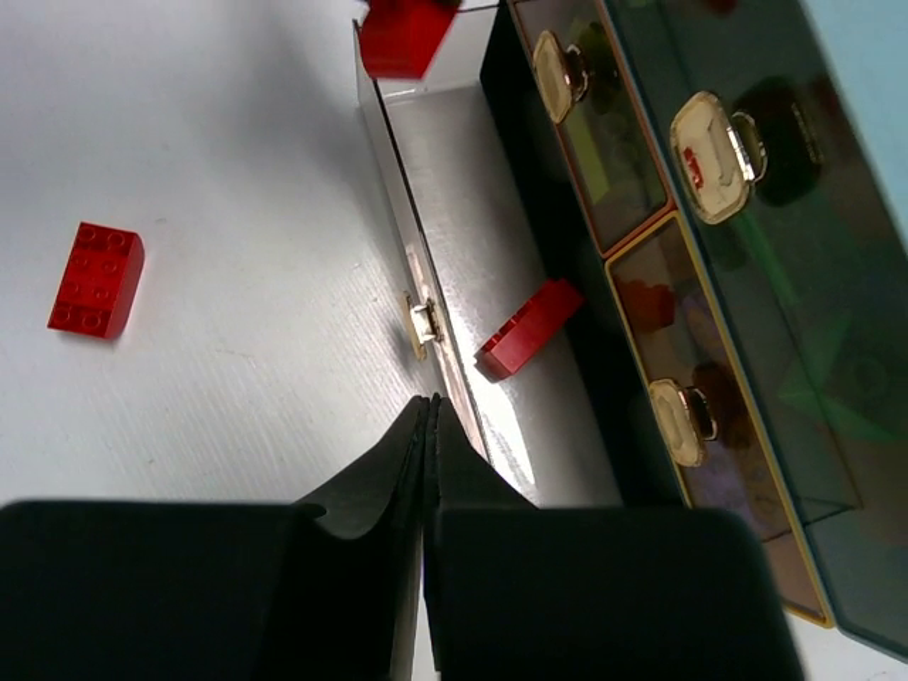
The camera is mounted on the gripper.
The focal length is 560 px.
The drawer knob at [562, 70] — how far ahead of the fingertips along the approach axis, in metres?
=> 0.177
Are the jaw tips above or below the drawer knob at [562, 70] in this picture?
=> below
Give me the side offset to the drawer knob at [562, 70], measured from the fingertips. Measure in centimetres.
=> right: 5.4
